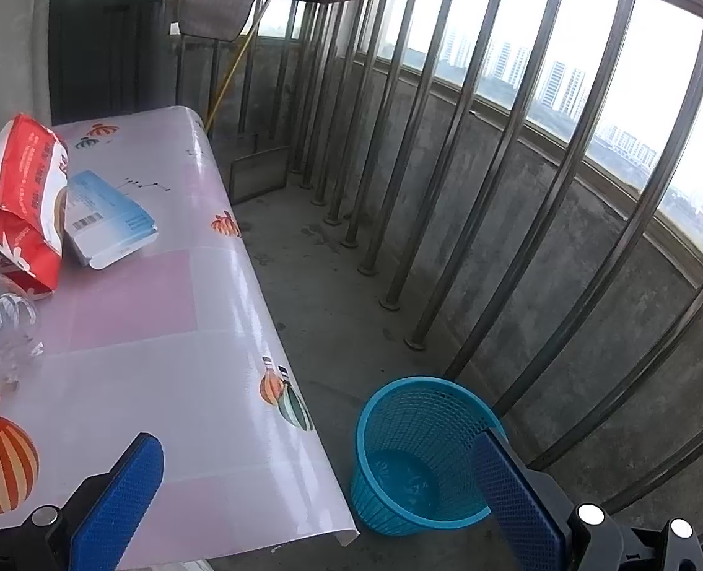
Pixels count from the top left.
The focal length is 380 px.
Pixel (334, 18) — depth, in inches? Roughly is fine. 51in
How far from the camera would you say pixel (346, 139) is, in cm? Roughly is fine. 131cm
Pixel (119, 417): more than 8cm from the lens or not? Yes
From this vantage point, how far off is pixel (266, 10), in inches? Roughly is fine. 48in
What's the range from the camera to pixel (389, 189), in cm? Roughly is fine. 107cm
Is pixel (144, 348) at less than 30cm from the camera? Yes
